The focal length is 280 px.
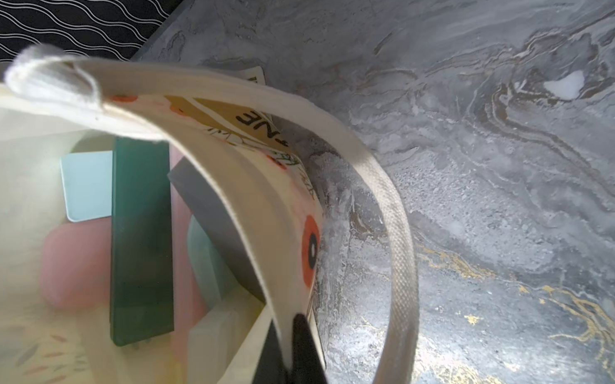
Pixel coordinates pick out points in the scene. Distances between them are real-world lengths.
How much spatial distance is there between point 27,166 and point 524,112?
0.43m

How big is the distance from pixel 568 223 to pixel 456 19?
6.89 inches

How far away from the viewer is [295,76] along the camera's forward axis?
33.1 centimetres

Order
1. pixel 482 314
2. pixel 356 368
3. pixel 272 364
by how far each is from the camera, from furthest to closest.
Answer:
1. pixel 356 368
2. pixel 482 314
3. pixel 272 364

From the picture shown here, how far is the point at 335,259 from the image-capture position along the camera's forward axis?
1.064 ft

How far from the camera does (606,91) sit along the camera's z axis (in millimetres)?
203

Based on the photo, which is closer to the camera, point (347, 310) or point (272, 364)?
point (272, 364)

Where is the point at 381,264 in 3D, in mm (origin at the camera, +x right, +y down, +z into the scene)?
(74, 68, 297)

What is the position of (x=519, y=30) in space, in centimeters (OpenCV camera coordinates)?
(16.6, -11.9, 22.2)

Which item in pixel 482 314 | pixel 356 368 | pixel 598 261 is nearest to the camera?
pixel 598 261

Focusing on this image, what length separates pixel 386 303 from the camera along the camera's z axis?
299mm

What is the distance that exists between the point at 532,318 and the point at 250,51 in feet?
1.29

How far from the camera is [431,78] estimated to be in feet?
0.84

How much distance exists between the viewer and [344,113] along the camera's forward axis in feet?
0.99

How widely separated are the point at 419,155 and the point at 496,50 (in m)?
0.10

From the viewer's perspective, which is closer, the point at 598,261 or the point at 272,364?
the point at 272,364

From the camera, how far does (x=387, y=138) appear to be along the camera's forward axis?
282 mm

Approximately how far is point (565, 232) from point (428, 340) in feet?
0.46

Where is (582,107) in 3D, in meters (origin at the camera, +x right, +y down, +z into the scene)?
(0.197, -0.058, 0.210)

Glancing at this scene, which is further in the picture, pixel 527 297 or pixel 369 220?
pixel 369 220

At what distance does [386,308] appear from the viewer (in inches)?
11.78

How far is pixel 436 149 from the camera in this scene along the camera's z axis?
0.26m

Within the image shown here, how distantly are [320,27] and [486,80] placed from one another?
0.18 metres
